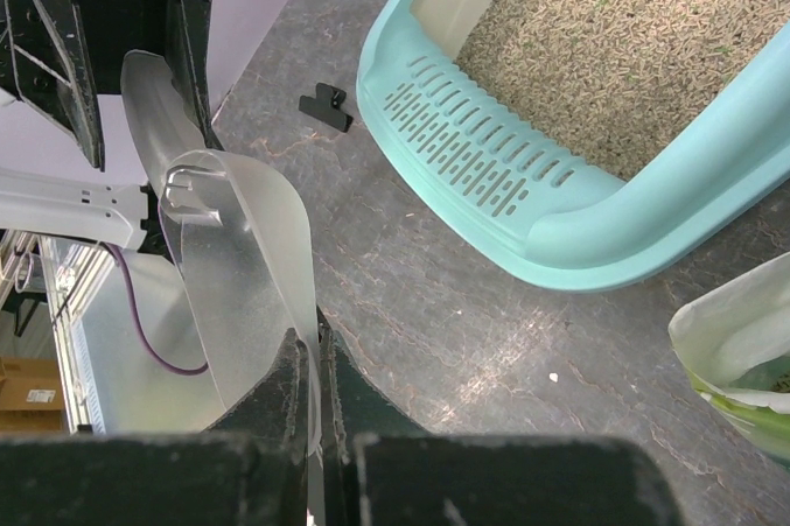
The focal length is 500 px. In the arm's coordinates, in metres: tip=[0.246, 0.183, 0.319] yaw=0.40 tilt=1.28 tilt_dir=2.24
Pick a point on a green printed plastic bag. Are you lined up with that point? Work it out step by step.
Green printed plastic bag: pixel (746, 331)
Going straight down, the gripper lands at: (590, 392)
Error right in the picture ≈ 0.098 m
Error up in the picture ≈ 0.004 m
Picture right, in the arm's axes = (cos(yaw), sin(yaw)) = (cos(0.40), sin(0.40)) = (0.921, 0.389)
Picture up, in the arm's axes = (-sin(yaw), cos(yaw)) = (-0.389, 0.921)
Move = error right × picture right + error up × picture up = 0.098 × (0.921, 0.389) + 0.004 × (-0.389, 0.921) = (0.089, 0.042) m
New position = tip + move = (0.246, 0.183) + (0.089, 0.042) = (0.335, 0.225) m
Length of the move = √(0.089² + 0.042²) = 0.098 m
Lined up (within 0.02 m)? 0.098 ≥ 0.02, so no
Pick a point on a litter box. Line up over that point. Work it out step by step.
Litter box: pixel (581, 230)
Going straight down, the gripper lands at: (590, 392)
Error right in the picture ≈ 0.037 m
Error up in the picture ≈ 0.083 m
Picture right, in the arm's axes = (cos(yaw), sin(yaw)) = (cos(0.40), sin(0.40)) = (0.921, 0.389)
Picture up, in the arm's axes = (-sin(yaw), cos(yaw)) = (-0.389, 0.921)
Move = error right × picture right + error up × picture up = 0.037 × (0.921, 0.389) + 0.083 × (-0.389, 0.921) = (0.002, 0.091) m
New position = tip + move = (0.246, 0.183) + (0.002, 0.091) = (0.248, 0.274) m
Length of the move = √(0.002² + 0.091²) = 0.091 m
Lined up before moving (within 0.02 m)? 0.091 ≥ 0.02, so no
